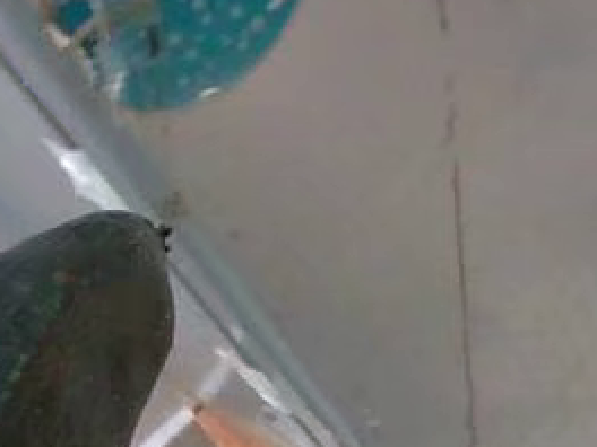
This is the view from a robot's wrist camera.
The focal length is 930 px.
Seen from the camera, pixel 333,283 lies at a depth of 0.311 m.
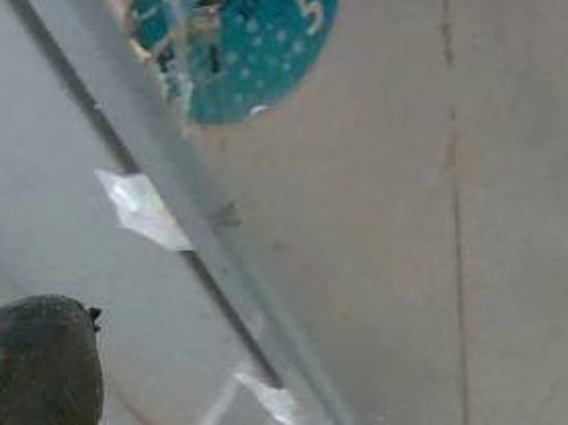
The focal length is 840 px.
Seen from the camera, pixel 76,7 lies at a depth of 0.215 m.
